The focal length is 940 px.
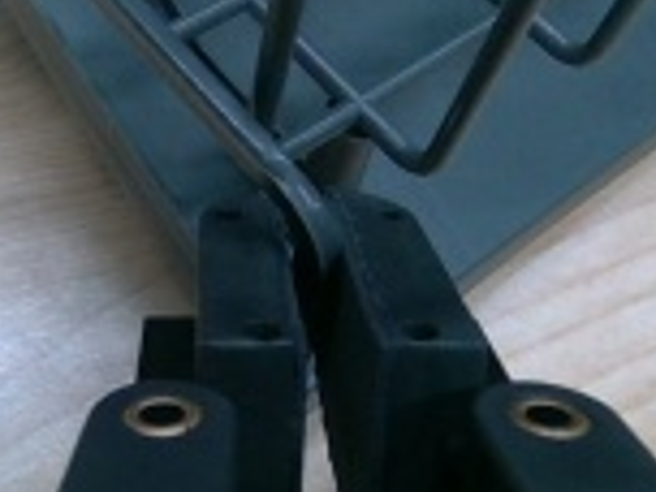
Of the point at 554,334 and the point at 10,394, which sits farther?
the point at 554,334

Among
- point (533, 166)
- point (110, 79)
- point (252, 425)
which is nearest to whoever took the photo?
point (252, 425)

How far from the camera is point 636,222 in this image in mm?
166

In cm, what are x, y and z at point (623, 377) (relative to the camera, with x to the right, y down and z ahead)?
(4.5, 2.0, 15.2)

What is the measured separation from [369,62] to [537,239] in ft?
0.140

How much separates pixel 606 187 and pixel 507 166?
2.8 cm

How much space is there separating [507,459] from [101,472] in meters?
0.028

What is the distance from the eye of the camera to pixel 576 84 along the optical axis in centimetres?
16.3

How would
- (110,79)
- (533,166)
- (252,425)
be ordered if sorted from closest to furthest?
(252,425) → (110,79) → (533,166)

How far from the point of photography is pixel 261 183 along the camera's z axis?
0.094 metres

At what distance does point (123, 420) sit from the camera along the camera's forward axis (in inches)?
2.64

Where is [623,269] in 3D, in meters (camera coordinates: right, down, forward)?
(0.048, 0.004, 0.161)

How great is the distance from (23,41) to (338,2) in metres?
0.056

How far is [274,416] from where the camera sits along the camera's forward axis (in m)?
0.076

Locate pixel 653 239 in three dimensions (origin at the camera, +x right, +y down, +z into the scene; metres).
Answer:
(0.054, -0.001, 0.165)

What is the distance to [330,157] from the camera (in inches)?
4.84

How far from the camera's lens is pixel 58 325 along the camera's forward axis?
0.137 m

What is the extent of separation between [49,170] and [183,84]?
6.3 cm

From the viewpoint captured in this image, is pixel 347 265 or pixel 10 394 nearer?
pixel 347 265

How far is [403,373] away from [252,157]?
2.9 cm

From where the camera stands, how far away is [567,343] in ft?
0.502

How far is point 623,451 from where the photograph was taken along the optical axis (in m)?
0.069
